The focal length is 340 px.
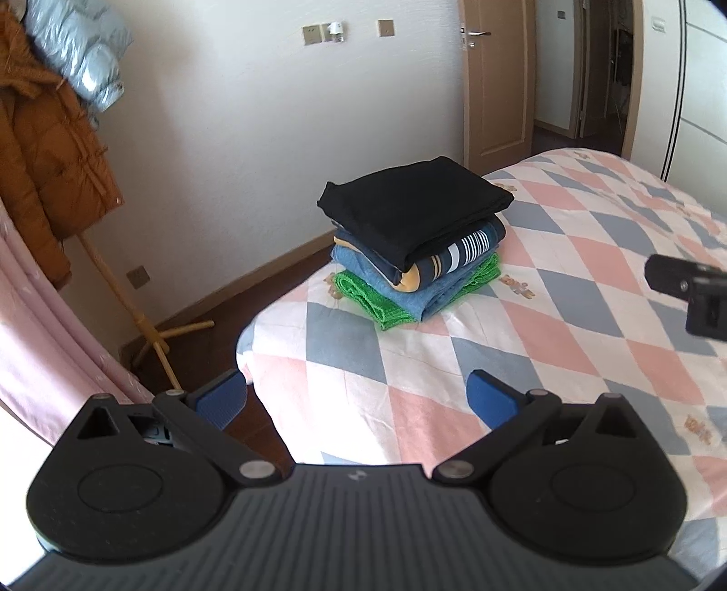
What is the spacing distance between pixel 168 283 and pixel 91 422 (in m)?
1.447

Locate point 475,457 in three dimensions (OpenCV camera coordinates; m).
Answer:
(0.025, 0.035, 0.063)

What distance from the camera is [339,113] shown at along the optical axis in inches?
53.34

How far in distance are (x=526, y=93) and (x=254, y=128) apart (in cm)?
182.6

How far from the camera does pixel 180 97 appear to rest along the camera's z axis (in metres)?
0.937

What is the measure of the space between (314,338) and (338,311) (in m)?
0.070

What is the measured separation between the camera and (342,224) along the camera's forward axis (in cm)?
53.2

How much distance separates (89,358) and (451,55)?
6.728 feet

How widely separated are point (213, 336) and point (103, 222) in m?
0.669

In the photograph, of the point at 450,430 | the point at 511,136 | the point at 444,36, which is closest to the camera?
the point at 450,430

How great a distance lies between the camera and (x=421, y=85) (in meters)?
1.500

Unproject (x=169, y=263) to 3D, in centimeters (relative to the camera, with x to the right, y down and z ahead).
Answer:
(-78.9, -12.1, 126.0)

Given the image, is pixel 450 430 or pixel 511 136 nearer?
pixel 450 430

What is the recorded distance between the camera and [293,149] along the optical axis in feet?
4.384

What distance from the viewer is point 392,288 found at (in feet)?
1.761

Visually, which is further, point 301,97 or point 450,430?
point 301,97

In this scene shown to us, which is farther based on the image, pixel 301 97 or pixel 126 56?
pixel 301 97

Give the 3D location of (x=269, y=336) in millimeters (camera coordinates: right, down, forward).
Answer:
(-160, 79, 591)

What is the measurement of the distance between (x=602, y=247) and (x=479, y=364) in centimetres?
44.2

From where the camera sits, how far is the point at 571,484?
0.049m

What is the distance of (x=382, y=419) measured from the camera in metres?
0.432

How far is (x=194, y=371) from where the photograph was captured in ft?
4.013

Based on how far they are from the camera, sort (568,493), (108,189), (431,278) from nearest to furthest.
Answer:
1. (568,493)
2. (431,278)
3. (108,189)
